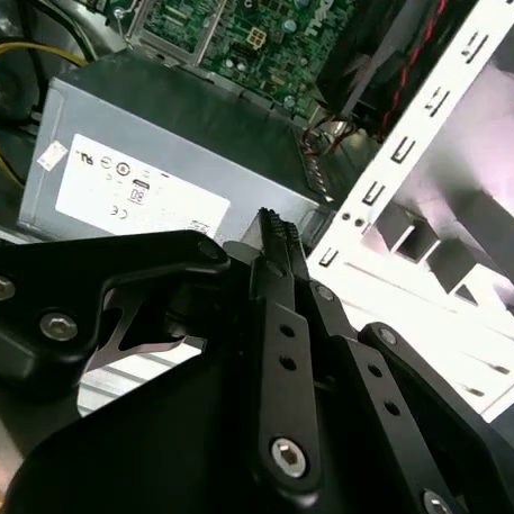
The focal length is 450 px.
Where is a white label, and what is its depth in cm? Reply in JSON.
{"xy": [113, 191], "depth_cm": 21.7}
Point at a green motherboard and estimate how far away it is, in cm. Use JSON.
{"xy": [270, 45], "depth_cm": 30.9}
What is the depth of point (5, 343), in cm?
6.8
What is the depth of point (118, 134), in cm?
20.3
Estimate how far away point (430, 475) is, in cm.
7.0
